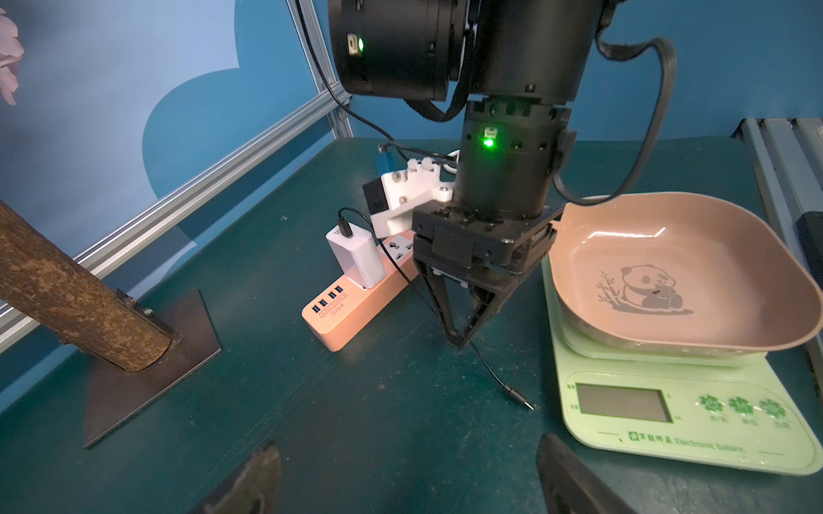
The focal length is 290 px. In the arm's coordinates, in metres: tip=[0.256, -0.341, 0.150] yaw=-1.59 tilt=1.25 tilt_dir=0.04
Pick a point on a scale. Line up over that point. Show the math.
Scale: pixel (658, 405)
Where the gripper would land: (447, 512)
Error right in the picture: about 0.147 m
Error up in the picture: about 0.047 m
Picture right, in the arm's axes = (cos(yaw), sin(yaw)) = (cos(-1.59), sin(-1.59)) = (-0.019, -1.000)
Picture up, in the arm's axes = (-sin(yaw), cos(yaw)) = (1.000, -0.019)
Move = error right * picture right + error up * picture up = 0.147 * (-0.019, -1.000) + 0.047 * (1.000, -0.019) = (0.044, -0.148) m
New position = tip + move = (0.256, -0.341) + (0.044, -0.148) = (0.300, -0.489) m
Length of the move = sqrt(0.044^2 + (-0.148)^2) = 0.154 m
Lined up before the move (within 0.02 m)? 0.154 >= 0.02, so no
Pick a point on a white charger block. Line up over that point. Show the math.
White charger block: pixel (355, 250)
Where the gripper would land: (447, 512)
Error right in the picture: about -0.059 m
Error up in the picture: about 0.174 m
Picture right, in the arm's axes = (cos(yaw), sin(yaw)) = (cos(-1.59), sin(-1.59)) = (-0.019, -1.000)
Picture up, in the arm's axes = (-sin(yaw), cos(yaw)) = (1.000, -0.019)
Move = error right * picture right + error up * picture up = -0.059 * (-0.019, -1.000) + 0.174 * (1.000, -0.019) = (0.175, 0.056) m
New position = tip + move = (0.256, -0.341) + (0.175, 0.056) = (0.431, -0.285) m
Length of the move = sqrt(0.175^2 + 0.056^2) = 0.184 m
Lined up before the move (within 0.02 m)? 0.184 >= 0.02, so no
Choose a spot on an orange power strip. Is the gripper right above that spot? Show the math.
Orange power strip: pixel (347, 306)
Where the gripper would land: (447, 512)
Error right in the picture: about -0.080 m
Error up in the picture: about 0.150 m
Picture right, in the arm's axes = (cos(yaw), sin(yaw)) = (cos(-1.59), sin(-1.59)) = (-0.019, -1.000)
Picture up, in the arm's axes = (-sin(yaw), cos(yaw)) = (1.000, -0.019)
Move = error right * picture right + error up * picture up = -0.080 * (-0.019, -1.000) + 0.150 * (1.000, -0.019) = (0.152, 0.077) m
New position = tip + move = (0.256, -0.341) + (0.152, 0.077) = (0.408, -0.264) m
Length of the move = sqrt(0.152^2 + 0.077^2) = 0.170 m
Lined up (within 0.02 m)? 0.170 >= 0.02, so no
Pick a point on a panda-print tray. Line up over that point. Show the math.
Panda-print tray: pixel (675, 273)
Where the gripper would land: (447, 512)
Error right in the picture: about 0.200 m
Error up in the picture: about 0.132 m
Picture right, in the arm's axes = (cos(yaw), sin(yaw)) = (cos(-1.59), sin(-1.59)) = (-0.019, -1.000)
Picture up, in the arm's axes = (-sin(yaw), cos(yaw)) = (1.000, -0.019)
Move = error right * picture right + error up * picture up = 0.200 * (-0.019, -1.000) + 0.132 * (1.000, -0.019) = (0.128, -0.203) m
New position = tip + move = (0.256, -0.341) + (0.128, -0.203) = (0.384, -0.544) m
Length of the move = sqrt(0.128^2 + (-0.203)^2) = 0.240 m
Lined up before the move (within 0.02 m)? 0.240 >= 0.02, so no
